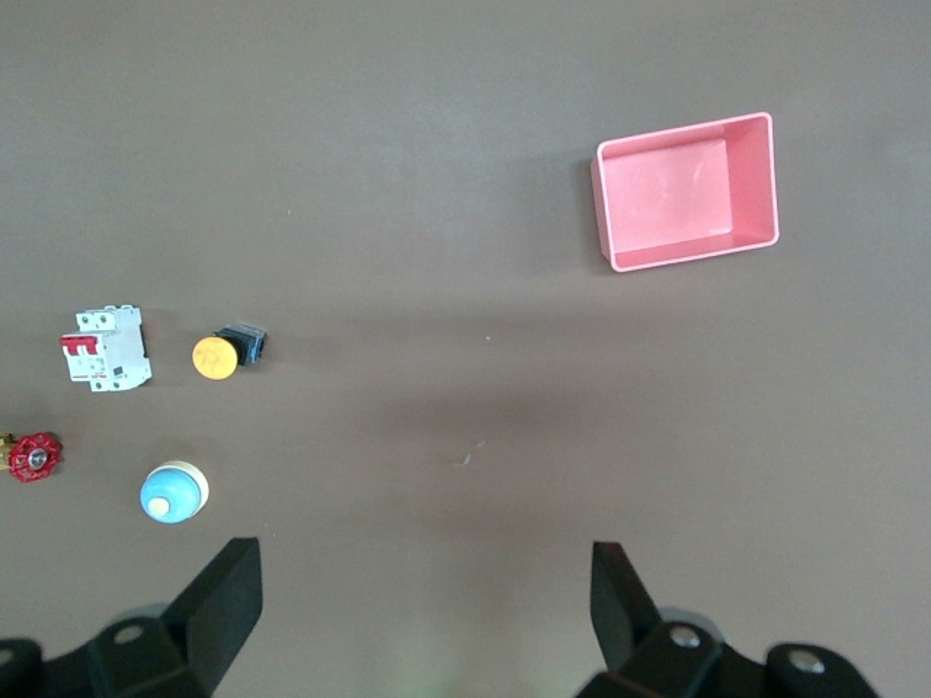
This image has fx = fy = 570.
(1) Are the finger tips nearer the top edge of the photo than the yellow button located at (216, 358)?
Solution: No.
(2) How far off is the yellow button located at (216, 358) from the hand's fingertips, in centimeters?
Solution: Approximately 40.0cm.
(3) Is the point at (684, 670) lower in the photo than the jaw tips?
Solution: Yes.
